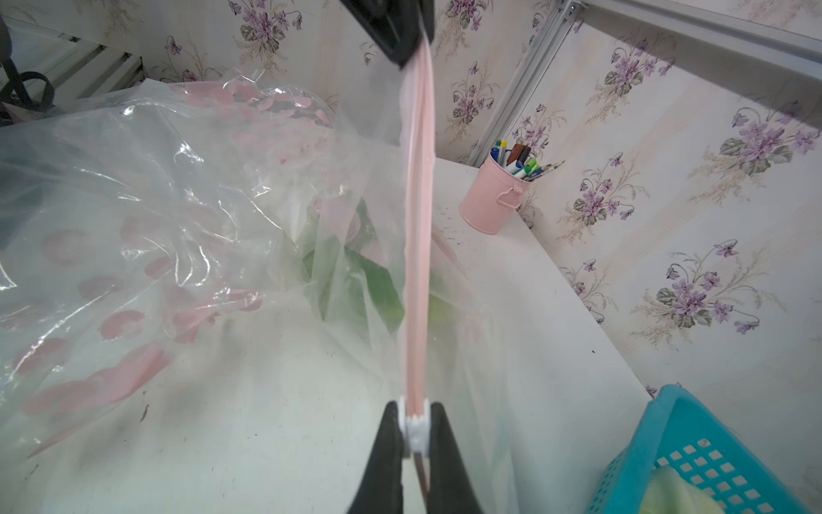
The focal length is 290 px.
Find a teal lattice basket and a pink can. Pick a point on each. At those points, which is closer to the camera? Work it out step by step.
Teal lattice basket: pixel (683, 440), depth ≈ 28.6 cm
Pink can: pixel (492, 198), depth ≈ 51.2 cm
Compare the depths: 28.6 < 51.2
Closer: teal lattice basket
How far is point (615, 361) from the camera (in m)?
0.46
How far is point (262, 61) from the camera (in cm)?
53.7
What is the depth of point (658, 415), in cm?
24.4
